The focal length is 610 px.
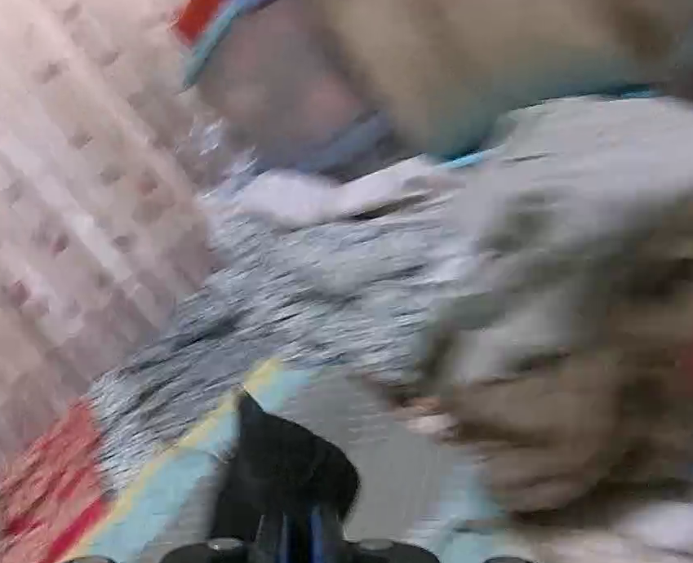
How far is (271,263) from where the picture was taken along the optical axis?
3.025ft

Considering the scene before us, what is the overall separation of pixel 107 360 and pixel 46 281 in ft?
0.684

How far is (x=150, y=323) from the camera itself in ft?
4.047

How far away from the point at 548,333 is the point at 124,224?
1.083 meters

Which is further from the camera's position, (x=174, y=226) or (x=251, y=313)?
(x=174, y=226)

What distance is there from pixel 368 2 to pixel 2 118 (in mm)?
886

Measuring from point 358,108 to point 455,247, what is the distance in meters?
0.506

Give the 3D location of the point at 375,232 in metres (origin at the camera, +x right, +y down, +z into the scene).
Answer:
(0.033, -0.055, 0.677)

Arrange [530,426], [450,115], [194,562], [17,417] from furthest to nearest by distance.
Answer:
[17,417] → [450,115] → [530,426] → [194,562]

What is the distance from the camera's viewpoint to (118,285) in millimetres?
1197

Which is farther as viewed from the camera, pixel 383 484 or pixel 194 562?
pixel 383 484

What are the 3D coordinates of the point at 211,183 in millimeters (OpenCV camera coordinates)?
(-279, -209, 1250)

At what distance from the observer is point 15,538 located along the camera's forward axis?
0.702 meters

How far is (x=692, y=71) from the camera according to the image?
485 millimetres

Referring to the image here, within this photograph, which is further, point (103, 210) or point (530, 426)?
point (103, 210)

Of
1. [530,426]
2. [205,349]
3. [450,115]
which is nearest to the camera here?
[530,426]

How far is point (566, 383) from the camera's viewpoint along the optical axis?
0.278m

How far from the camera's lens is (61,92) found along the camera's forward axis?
1134 millimetres

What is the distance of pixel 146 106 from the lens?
47.97 inches

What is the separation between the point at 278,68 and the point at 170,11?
54.3 centimetres

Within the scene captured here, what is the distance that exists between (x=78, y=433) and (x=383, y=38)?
2.454 feet

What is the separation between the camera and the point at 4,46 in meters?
1.074

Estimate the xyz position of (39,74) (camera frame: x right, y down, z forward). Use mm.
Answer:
(-625, -457, 1111)
